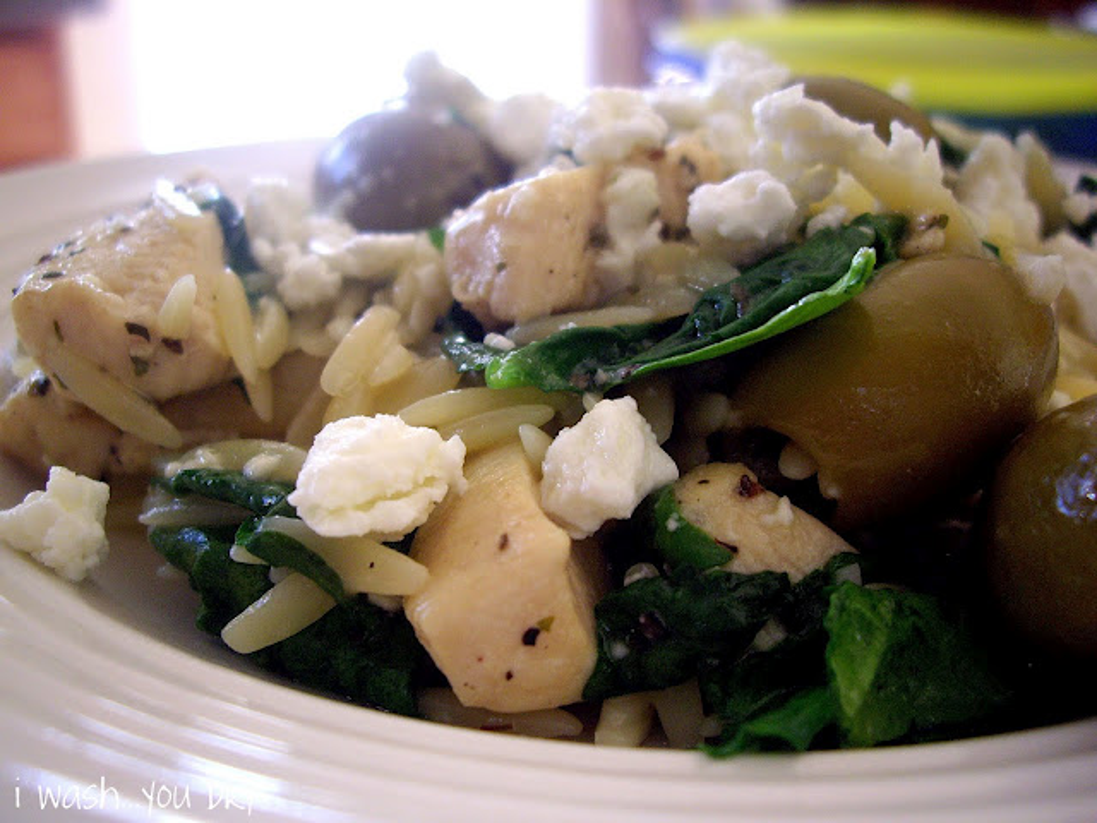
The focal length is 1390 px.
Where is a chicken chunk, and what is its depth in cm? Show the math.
Location: (504, 594)
Endpoints: (480, 453), (528, 707)
Size in the image = √((528 - 480)² + (707 - 453)²) = 258 px
Actual size ≈ 2.1 cm
Depth = focal length × actual size / size in the image = 1390 × 2.1 / 258 = 11.3 cm
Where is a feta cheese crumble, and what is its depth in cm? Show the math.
Location: (376, 477)
Endpoints: (288, 498), (463, 456)
Size in the image = √((463 - 288)² + (498 - 456)²) = 180 px
Actual size ≈ 1.4 cm
Depth = focal length × actual size / size in the image = 1390 × 1.4 / 180 = 10.8 cm
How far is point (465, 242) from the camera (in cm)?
13.1
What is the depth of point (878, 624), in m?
0.109
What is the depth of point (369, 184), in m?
0.161
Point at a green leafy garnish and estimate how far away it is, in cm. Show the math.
Location: (710, 318)
Endpoints: (487, 383), (895, 252)
Size in the image = √((895 - 487)² + (383 - 252)²) = 429 px
Actual size ≈ 3.8 cm
Depth = focal length × actual size / size in the image = 1390 × 3.8 / 429 = 12.3 cm
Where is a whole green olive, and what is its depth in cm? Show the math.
Location: (909, 383)
Endpoints: (748, 424), (1049, 311)
Size in the image = √((1049 - 748)² + (424 - 311)²) = 322 px
Actual size ≈ 2.8 cm
Depth = focal length × actual size / size in the image = 1390 × 2.8 / 322 = 12.1 cm
